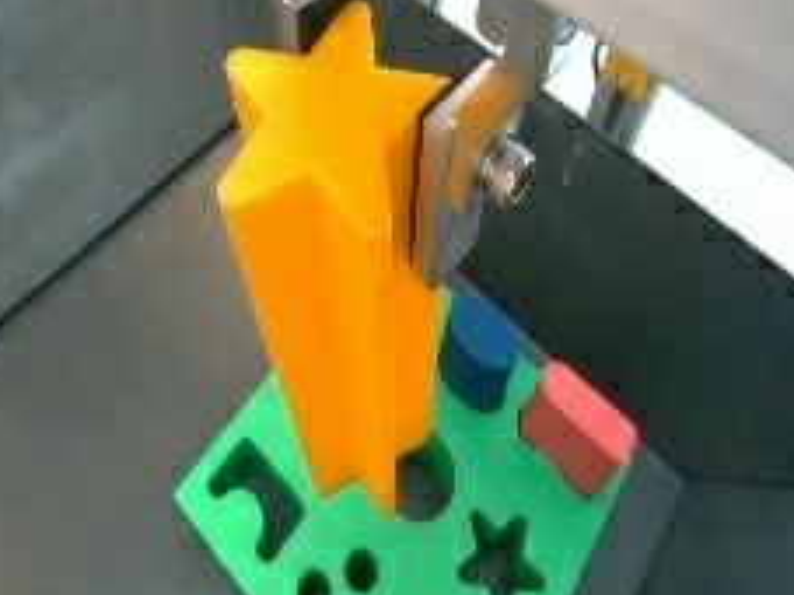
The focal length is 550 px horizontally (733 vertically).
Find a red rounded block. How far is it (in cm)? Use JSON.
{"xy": [564, 421], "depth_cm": 35.1}
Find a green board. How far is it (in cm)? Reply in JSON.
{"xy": [351, 593], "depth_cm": 34.4}
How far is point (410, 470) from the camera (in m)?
0.43
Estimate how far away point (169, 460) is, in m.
0.43
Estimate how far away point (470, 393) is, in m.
0.39
